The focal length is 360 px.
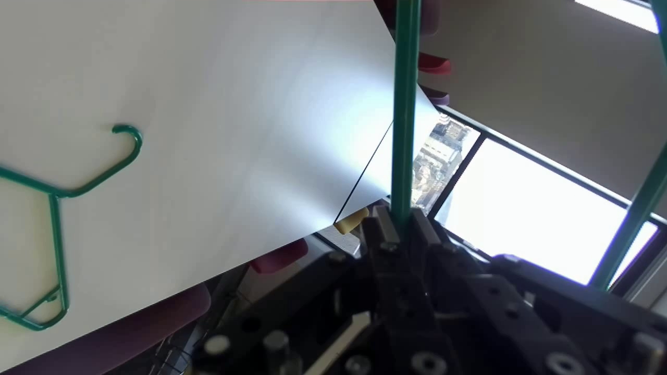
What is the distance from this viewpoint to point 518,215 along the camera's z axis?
3259 millimetres

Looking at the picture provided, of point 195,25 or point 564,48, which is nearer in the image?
point 195,25

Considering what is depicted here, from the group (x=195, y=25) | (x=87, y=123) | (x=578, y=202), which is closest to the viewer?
(x=87, y=123)

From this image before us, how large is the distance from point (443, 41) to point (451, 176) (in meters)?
1.268

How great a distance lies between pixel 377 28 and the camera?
2.931ft

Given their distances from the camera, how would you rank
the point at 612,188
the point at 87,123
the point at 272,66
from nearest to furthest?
the point at 87,123, the point at 272,66, the point at 612,188

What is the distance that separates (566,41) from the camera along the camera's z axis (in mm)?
2932

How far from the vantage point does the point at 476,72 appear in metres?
3.194

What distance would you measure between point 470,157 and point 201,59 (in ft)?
10.880

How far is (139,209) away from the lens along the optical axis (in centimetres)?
52.4

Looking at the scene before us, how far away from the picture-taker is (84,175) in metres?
0.414

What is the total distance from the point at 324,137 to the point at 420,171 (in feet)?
9.086

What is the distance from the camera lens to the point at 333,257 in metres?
0.121

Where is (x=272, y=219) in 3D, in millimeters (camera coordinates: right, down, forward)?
(-155, 90, 999)

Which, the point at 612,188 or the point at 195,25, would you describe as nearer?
the point at 195,25

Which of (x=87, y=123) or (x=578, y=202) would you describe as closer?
(x=87, y=123)

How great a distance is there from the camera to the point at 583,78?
289.2 cm

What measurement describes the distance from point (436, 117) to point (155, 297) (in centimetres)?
252.2

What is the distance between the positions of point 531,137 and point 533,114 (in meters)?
0.190

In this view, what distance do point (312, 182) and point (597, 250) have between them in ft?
10.127

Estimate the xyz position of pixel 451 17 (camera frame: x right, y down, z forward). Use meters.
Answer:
(1.128, -1.553, 3.263)

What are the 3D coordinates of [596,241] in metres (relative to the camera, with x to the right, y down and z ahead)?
(2.292, 0.468, 3.044)

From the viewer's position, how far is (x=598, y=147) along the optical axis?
2.867m
